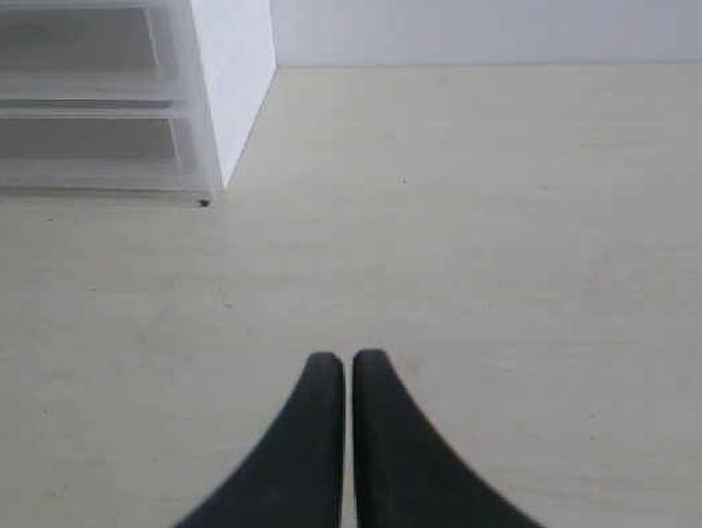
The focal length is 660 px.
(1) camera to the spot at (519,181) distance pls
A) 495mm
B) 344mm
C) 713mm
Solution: A
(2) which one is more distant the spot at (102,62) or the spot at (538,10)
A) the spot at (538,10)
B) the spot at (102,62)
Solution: A
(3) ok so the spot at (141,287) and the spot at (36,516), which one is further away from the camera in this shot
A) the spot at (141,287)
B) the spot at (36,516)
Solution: A
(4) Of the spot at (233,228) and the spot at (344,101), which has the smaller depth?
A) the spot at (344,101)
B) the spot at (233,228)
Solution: B
